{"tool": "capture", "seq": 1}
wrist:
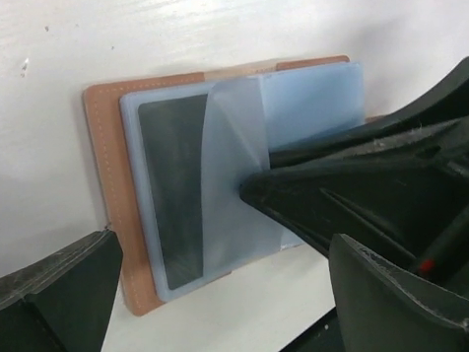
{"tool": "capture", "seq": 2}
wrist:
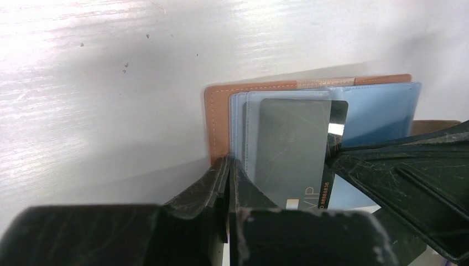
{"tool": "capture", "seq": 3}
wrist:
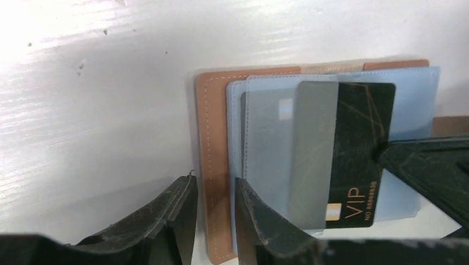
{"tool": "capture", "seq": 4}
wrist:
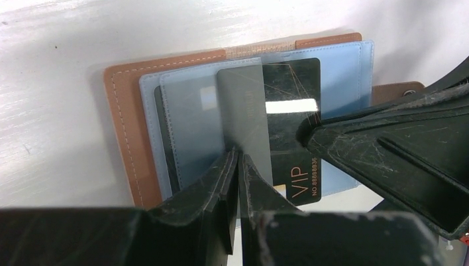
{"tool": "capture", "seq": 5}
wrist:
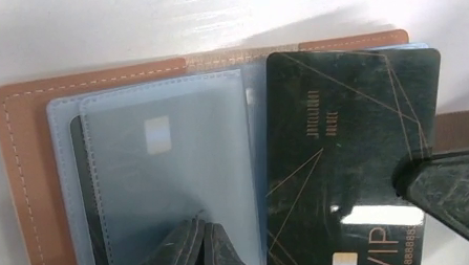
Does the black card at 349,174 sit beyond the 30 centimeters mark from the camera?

Nope.

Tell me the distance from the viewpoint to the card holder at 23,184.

Approximately 12.4 centimeters.

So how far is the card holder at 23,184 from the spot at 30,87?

Approximately 2.7 centimeters.

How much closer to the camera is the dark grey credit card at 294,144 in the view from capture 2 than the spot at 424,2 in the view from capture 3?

4.4 centimeters.

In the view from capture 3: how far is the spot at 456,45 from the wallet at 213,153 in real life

Approximately 19.1 centimeters.

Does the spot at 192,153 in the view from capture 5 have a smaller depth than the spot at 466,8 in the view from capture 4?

Yep.

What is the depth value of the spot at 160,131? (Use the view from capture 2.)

Approximately 13.0 centimeters.

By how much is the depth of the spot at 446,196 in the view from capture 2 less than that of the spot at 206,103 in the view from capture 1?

6.9 centimeters.

